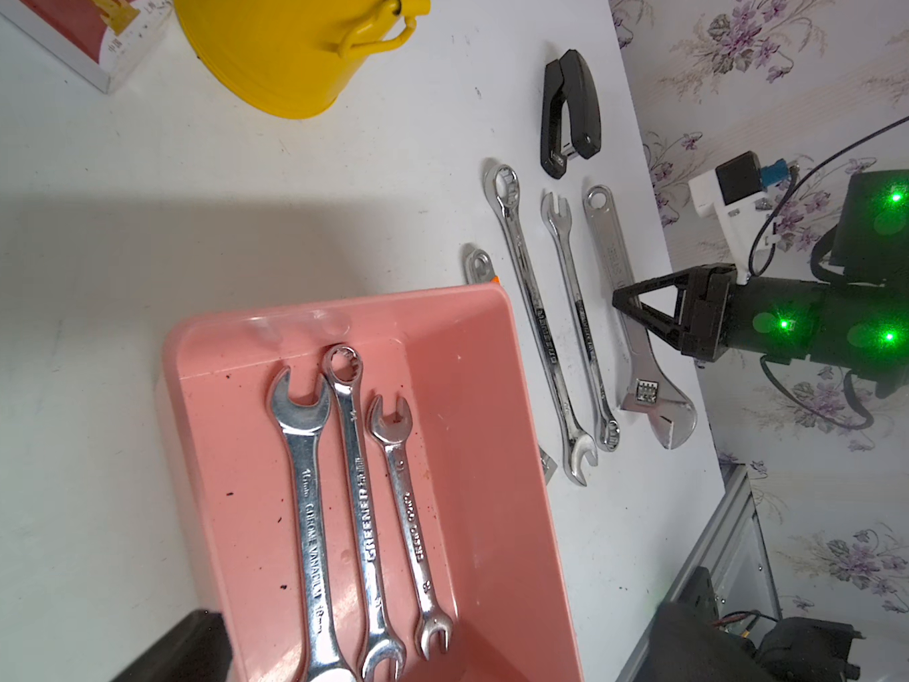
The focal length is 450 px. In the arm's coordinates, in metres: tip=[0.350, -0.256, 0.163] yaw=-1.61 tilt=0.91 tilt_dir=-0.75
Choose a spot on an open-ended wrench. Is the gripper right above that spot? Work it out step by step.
Open-ended wrench: at (381, 647)
Where the gripper would land: (234, 534)
Offset right in the picture ≈ 0.080 m
Offset up in the picture ≈ -0.064 m
Picture right, in the arm's axes = (cos(yaw), sin(yaw)) = (cos(-1.61), sin(-1.61)) = (-0.039, -0.999)
Picture up, in the arm's axes = (-sin(yaw), cos(yaw)) = (0.999, -0.039)
Move = offset right × picture right + offset up × picture up = 0.080 × (-0.039, -0.999) + (-0.064) × (0.999, -0.039) = (-0.067, -0.077) m
Goal = tip + move = (0.350, -0.256) + (-0.067, -0.077) = (0.283, -0.333) m
Distance to move = √((-0.067)² + (-0.077)²) = 0.102 m
Lined up (within 0.02 m)? 0.102 ≥ 0.02, so no
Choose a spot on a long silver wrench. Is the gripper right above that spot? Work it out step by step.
Long silver wrench: at (555, 212)
Where the gripper would land: (234, 534)
Offset right in the picture ≈ 0.260 m
Offset up in the picture ≈ 0.240 m
Picture right, in the arm's axes = (cos(yaw), sin(yaw)) = (cos(-1.61), sin(-1.61)) = (-0.039, -0.999)
Picture up, in the arm's axes = (-sin(yaw), cos(yaw)) = (0.999, -0.039)
Move = offset right × picture right + offset up × picture up = 0.260 × (-0.039, -0.999) + 0.240 × (0.999, -0.039) = (0.230, -0.269) m
Goal = tip + move = (0.350, -0.256) + (0.230, -0.269) = (0.580, -0.525) m
Distance to move = √(0.230² + (-0.269)²) = 0.354 m
Lined up (within 0.02 m)? 0.354 ≥ 0.02, so no
